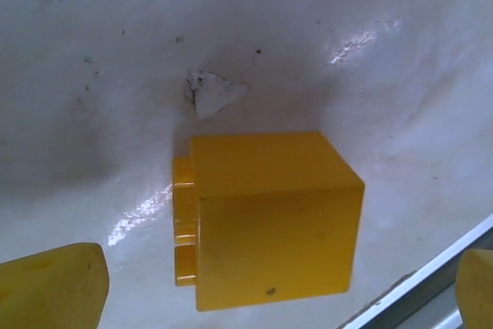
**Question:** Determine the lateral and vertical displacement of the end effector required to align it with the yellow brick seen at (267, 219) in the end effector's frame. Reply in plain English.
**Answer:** 0.4 centimetres to the left and 1.1 centimetres up to line up with the yellow brick seen at (267, 219).

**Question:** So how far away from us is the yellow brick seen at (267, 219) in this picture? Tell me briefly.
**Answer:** Roughly 9.2 centimetres from the viewpoint.

